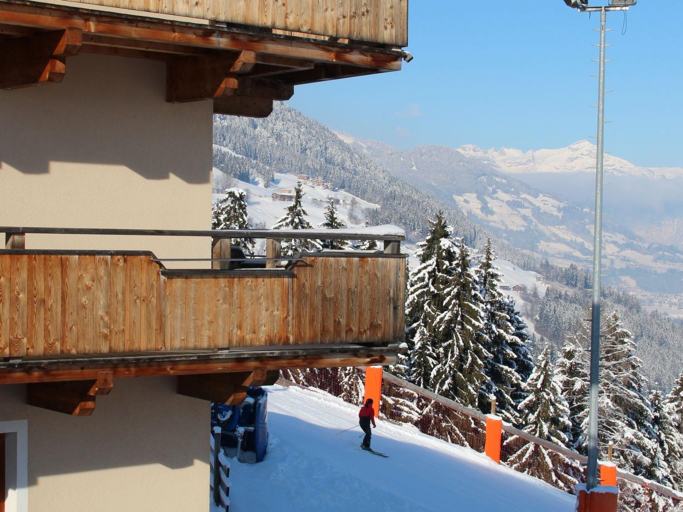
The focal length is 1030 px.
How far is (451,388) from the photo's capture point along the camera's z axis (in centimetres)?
5144

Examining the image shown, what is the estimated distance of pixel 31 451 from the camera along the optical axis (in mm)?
9778

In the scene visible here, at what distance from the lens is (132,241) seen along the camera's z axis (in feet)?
33.8

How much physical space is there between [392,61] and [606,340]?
5110 cm

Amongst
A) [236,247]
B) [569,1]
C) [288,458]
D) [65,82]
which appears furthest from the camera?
[288,458]

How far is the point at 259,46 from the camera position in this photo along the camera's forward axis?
32.0 feet

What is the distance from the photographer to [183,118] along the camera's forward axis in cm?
1068

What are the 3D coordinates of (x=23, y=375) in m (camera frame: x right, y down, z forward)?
(-2.64, 0.99, 8.47)

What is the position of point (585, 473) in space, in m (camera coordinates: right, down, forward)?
(8.20, 7.32, 34.81)

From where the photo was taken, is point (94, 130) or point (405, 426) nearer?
point (94, 130)

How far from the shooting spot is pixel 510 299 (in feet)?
187

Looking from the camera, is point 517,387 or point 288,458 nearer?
point 288,458

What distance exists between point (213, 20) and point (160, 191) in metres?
1.93

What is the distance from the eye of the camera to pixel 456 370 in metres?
51.2

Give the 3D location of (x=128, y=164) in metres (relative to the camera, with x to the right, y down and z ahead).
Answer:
(-2.15, -0.92, 10.28)

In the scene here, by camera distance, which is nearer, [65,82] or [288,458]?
[65,82]

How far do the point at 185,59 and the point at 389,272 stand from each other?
2.98 metres

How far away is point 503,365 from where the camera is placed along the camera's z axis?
53.6 meters

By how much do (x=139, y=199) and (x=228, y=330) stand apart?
72.4 inches

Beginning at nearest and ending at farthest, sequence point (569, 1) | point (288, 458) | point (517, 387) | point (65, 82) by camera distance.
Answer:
point (65, 82)
point (569, 1)
point (288, 458)
point (517, 387)

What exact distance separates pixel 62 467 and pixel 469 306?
42637 millimetres

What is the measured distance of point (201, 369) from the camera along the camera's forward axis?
370 inches

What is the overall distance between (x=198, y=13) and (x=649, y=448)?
53641 millimetres
